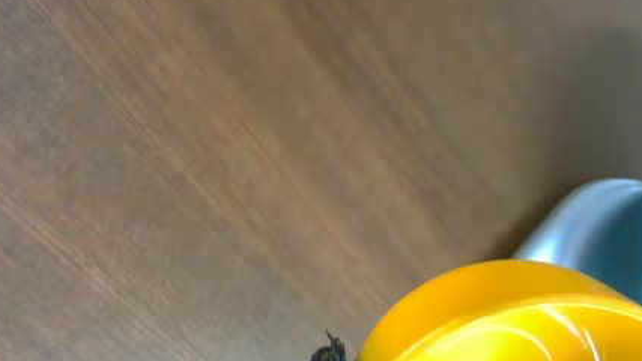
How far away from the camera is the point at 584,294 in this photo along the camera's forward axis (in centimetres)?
7.2

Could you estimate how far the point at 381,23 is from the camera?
0.287m

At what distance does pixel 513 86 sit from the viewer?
1.057 feet

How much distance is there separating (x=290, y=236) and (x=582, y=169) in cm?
22.8

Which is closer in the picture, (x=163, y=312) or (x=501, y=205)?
(x=163, y=312)

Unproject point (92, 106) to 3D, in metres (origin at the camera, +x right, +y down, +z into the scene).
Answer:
(-0.106, -0.035, 0.240)

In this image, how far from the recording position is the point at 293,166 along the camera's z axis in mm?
275

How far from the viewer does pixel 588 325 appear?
91mm

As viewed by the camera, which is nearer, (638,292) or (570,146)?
(638,292)

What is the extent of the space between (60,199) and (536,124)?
0.291 metres

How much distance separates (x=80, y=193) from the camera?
24.1 cm

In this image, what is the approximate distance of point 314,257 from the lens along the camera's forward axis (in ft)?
0.925

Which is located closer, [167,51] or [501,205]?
[167,51]

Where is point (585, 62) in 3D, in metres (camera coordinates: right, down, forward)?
(0.193, -0.086, 0.343)

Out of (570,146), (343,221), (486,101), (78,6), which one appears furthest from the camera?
(570,146)

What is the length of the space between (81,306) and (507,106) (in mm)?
276

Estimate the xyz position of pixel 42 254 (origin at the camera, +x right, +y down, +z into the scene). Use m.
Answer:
(-0.129, 0.035, 0.237)

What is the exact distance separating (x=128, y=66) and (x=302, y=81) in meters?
0.087

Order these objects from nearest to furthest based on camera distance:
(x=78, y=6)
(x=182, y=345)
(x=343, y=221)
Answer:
(x=78, y=6), (x=182, y=345), (x=343, y=221)

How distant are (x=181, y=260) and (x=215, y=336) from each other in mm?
46

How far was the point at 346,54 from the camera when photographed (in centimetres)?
28.1

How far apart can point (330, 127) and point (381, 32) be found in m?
0.064

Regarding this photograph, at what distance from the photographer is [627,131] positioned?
14.29 inches
